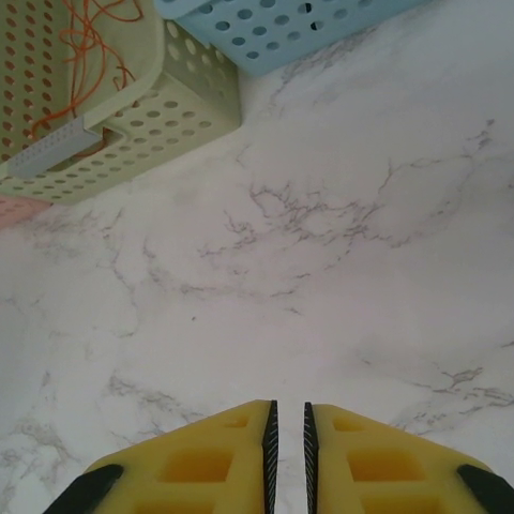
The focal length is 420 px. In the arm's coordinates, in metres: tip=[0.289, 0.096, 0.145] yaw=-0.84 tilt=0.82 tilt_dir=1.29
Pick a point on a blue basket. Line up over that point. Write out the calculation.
Blue basket: pixel (263, 34)
Going straight down, the gripper lands at: (426, 383)
Offset right in the image ~ -0.068 m
Offset up in the image ~ 0.194 m
Image right, in the arm's axes = (cos(yaw), sin(yaw)) = (cos(-0.84), sin(-0.84)) = (0.667, -0.745)
Image up, in the arm's axes = (-sin(yaw), cos(yaw)) = (0.745, 0.667)
Move = offset right * image right + offset up * image up = -0.068 * (0.667, -0.745) + 0.194 * (0.745, 0.667) = (0.099, 0.180) m
Target = tip + move = (0.289, 0.096) + (0.099, 0.180) = (0.388, 0.276) m
Distance to move = sqrt(0.099**2 + 0.180**2) = 0.205 m
Lined up already (within 0.02 m)? 0.205 >= 0.02, so no
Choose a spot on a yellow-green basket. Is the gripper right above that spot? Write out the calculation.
Yellow-green basket: pixel (180, 102)
Going straight down, the gripper lands at: (426, 383)
Offset right in the image ~ -0.117 m
Offset up in the image ~ 0.159 m
Image right, in the arm's axes = (cos(yaw), sin(yaw)) = (cos(-0.84), sin(-0.84)) = (0.667, -0.745)
Image up, in the arm's axes = (-sin(yaw), cos(yaw)) = (0.745, 0.667)
Move = offset right * image right + offset up * image up = -0.117 * (0.667, -0.745) + 0.159 * (0.745, 0.667) = (0.040, 0.193) m
Target = tip + move = (0.289, 0.096) + (0.040, 0.193) = (0.329, 0.289) m
Distance to move = sqrt(0.040**2 + 0.193**2) = 0.197 m
Lined up (within 0.02 m)? 0.197 >= 0.02, so no
